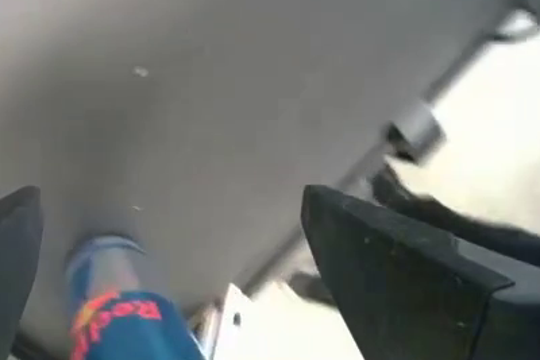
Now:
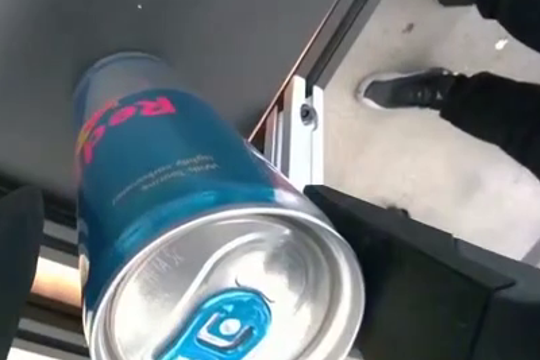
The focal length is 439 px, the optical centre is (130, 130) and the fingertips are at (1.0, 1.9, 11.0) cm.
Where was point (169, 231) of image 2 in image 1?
out of view
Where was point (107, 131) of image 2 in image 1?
[112, 319]
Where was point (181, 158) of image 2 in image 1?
out of view
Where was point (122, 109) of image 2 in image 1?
[123, 304]
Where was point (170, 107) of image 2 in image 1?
[157, 312]
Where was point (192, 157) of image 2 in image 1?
out of view
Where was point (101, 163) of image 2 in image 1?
[107, 350]
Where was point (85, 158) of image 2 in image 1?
[91, 337]
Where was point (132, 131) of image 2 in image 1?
[132, 327]
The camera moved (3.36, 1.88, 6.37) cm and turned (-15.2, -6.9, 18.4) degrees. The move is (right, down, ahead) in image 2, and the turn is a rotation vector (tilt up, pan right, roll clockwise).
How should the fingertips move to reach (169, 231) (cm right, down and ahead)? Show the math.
Match in image 1: out of view, so can't triangulate
Depth by eye ≈ 7.6 cm
Right of the camera = (x - centre x) * depth / focal length = (169 - 130) * 7.6 / 439 = 0.7 cm
Down from the camera = (y - centre y) * depth / focal length = (231 - 130) * 7.6 / 439 = 1.7 cm
Offset = (right, down, depth) - fingertips = (0.7, 1.7, 7.6) - (1.0, 1.9, 11.0) = (-0.3, -0.2, -3.4) cm
If I closed now, would that point be between the fingertips? maybe
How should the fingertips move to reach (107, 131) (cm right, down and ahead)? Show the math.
Match in image 1: (112, 319)
Lens distortion: small
Corrected for the turn = (112, 319) rotated by (15.2, 6.9, -18.4) degrees = (203, 183)
Parallax in x = 203 - 107 = 96 px
Pixels from centre = 203 - 130 = 73 px
Depth = (focal length * move right - pixels from centre * move ahead) / parallax = (439 * 3.36 - 73 * 6.37) / 96 = (1475.04 - 465.01) / 96 = 1010.03 / 96 = 10.5 cm
Right of the camera = (x - centre x) * depth / focal length = (107 - 130) * 10.5 / 439 = -0.6 cm
Down from the camera = (y - centre y) * depth / focal length = (131 - 130) * 10.5 / 439 = 0.0 cm
Offset = (right, down, depth) - fingertips = (-0.6, 0.0, 10.5) - (1.0, 1.9, 11.0) = (-1.6, -1.9, -0.5) cm
If I closed now, would that point be between the fingertips? no
